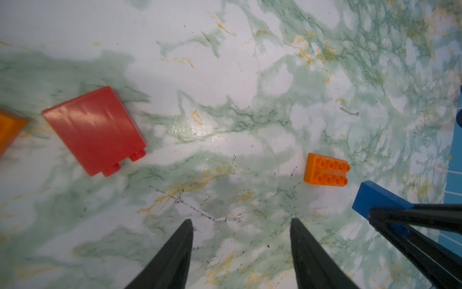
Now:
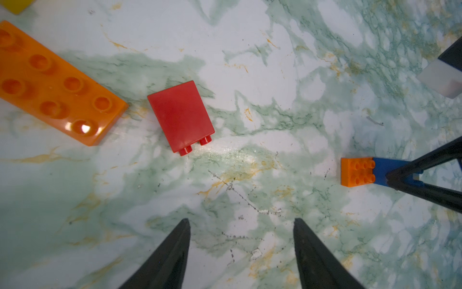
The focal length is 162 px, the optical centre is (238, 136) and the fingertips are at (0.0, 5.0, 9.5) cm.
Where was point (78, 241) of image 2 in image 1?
out of view
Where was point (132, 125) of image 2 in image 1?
[36, 144]
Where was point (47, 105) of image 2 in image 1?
out of view
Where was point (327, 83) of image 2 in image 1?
[295, 74]
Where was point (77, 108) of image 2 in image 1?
out of view
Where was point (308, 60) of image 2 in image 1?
[272, 47]
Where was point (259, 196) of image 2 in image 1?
[215, 204]
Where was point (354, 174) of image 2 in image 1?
[318, 171]
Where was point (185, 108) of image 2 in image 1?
[101, 121]
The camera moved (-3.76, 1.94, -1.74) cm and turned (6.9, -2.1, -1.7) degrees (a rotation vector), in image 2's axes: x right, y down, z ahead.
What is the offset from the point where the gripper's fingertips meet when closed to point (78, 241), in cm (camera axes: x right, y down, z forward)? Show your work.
Match in image 1: out of view, so can't triangulate
Estimated depth ≈ 10.0 cm
Right of the camera ≈ -9.9 cm
Down from the camera ≈ 6.1 cm
From the fingertips = (right, down, depth) − fingertips = (-9.9, 6.1, 10.0) − (0.0, 5.0, 9.5) = (-9.9, 1.1, 0.5) cm
Is that point where the fingertips would close? no
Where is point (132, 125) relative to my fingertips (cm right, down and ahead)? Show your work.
Match in image 1: (36, 144)
Lens distortion: small
Without the rotation = (36, 144) rotated by (-6.9, 2.1, 1.7) degrees = (48, 157)
Disparity in x = 48 − 132 = -84 px
Pixels from centre = 48 − 238 = -190 px
Depth = (focal length × move right − pixels from centre × move ahead) ÷ disparity = (162 × (-3.76) − (-190) × (-1.74)) ÷ (-84) = (-609.12 − 330.6) ÷ (-84) = -939.72 ÷ (-84) = 11.2 cm
Right of the camera = (x − centre x) × depth ÷ focal length = (132 − 238) × 11.2 ÷ 162 = -7.3 cm
Down from the camera = (y − centre y) × depth ÷ focal length = (125 − 136) × 11.2 ÷ 162 = -0.8 cm
From the fingertips = (right, down, depth) − fingertips = (-7.3, -0.8, 11.2) − (0.0, 5.0, 9.5) = (-7.3, -5.8, 1.7) cm
Is that point where the fingertips would close? no
